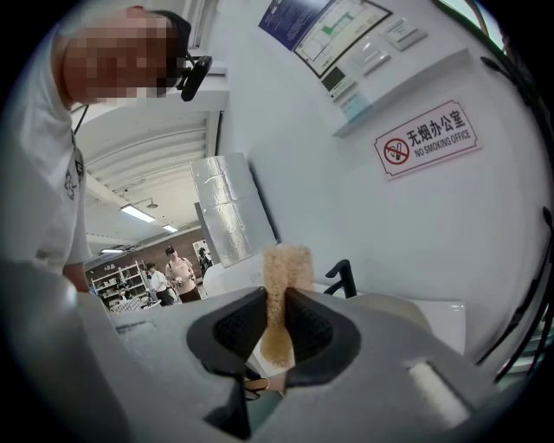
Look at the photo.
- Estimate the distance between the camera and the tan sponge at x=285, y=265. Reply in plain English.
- 10.4 cm.
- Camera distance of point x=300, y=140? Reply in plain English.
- Maybe 47.8 cm.
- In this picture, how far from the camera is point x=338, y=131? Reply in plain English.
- About 31.5 cm.
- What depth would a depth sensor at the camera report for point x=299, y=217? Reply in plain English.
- I'd estimate 64.4 cm.
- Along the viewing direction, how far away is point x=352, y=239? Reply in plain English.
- The camera is 42.5 cm from point x=352, y=239.
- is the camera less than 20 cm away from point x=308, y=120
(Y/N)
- N.
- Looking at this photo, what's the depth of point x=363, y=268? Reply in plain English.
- 40.6 cm from the camera.
